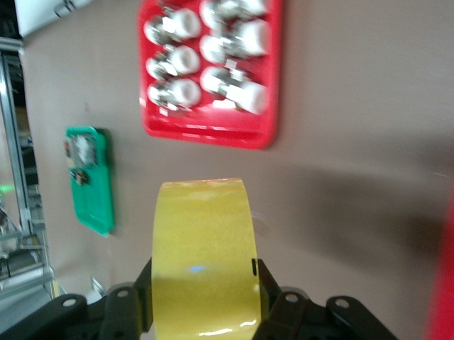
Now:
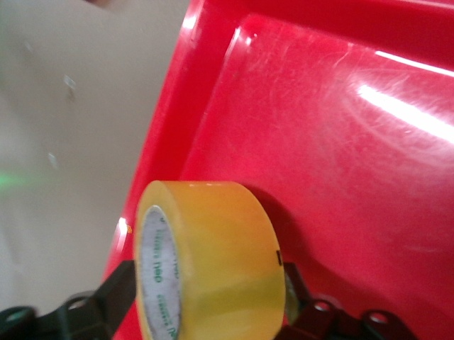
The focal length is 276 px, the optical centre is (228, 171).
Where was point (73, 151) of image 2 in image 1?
[285, 273]
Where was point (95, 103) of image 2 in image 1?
[306, 230]
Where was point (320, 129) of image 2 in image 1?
out of view
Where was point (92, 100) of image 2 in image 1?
[300, 228]
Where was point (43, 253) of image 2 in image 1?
out of view
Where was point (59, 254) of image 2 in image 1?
out of view
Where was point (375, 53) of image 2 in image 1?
out of view
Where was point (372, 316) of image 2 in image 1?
on the gripper
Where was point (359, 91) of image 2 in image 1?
out of view
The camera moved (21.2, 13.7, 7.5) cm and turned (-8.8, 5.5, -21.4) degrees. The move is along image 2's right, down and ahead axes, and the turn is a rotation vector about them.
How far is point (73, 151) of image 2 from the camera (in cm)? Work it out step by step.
Match in image 1: (285, 273)
Lens distortion: small
Without the rotation = (285, 273) rotated by (8.8, -5.5, 21.4) degrees = (225, 235)
Disparity in x = 225 - 73 = 152 px
Pixels from centre = 225 - 228 = -3 px
Depth = (focal length · move right - pixels from centre · move ahead) / disparity = (276 · 21.2 - (-3) · 7.5) / 152 = (5851.2 - (-22.5)) / 152 = 5873.7 / 152 = 38.6 cm
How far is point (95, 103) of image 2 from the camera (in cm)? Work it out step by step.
Match in image 1: (306, 230)
Lens distortion: small
Without the rotation = (306, 230) rotated by (8.8, -5.5, 21.4) degrees = (259, 205)
Disparity in x = 259 - 95 = 164 px
Pixels from centre = 259 - 228 = 31 px
Depth = (focal length · move right - pixels from centre · move ahead) / disparity = (276 · 21.2 - 31 · 7.5) / 164 = (5851.2 - 232.5) / 164 = 5618.7 / 164 = 34.3 cm
